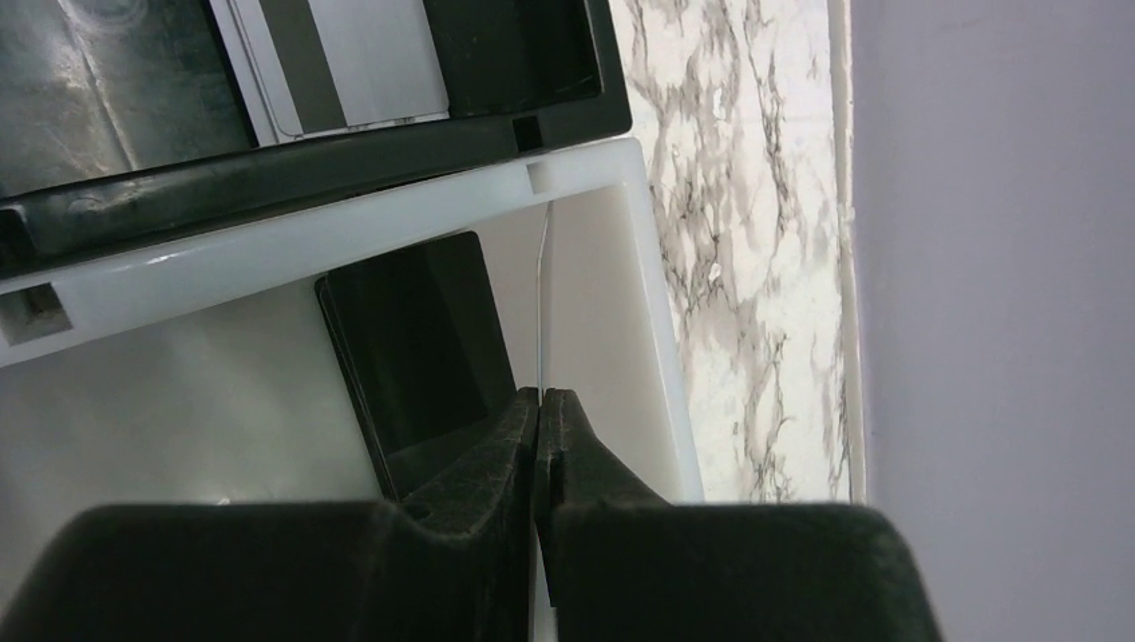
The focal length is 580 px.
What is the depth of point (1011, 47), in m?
0.334
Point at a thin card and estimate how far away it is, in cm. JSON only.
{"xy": [540, 297], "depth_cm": 18.5}
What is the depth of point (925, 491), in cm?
43.5
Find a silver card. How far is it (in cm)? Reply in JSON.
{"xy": [341, 60], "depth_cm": 16.3}
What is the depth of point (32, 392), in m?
0.133
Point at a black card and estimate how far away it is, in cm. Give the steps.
Position in the image: (415, 341)
Endpoints: (348, 390), (503, 341)
Apparent size = sqrt((503 - 348)**2 + (390 - 341)**2) = 163 px
Actual size ~ 5.5 cm
Depth = focal length * actual size / apparent size = 580 * 5.5 / 163 = 19.6 cm
